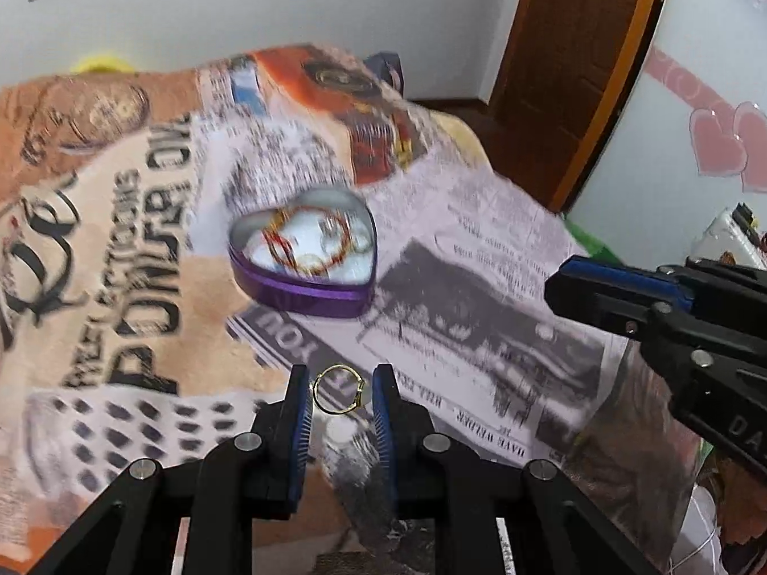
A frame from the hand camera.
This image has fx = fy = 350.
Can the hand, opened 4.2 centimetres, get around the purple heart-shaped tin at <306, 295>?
No
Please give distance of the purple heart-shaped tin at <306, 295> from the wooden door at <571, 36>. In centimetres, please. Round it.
200 centimetres
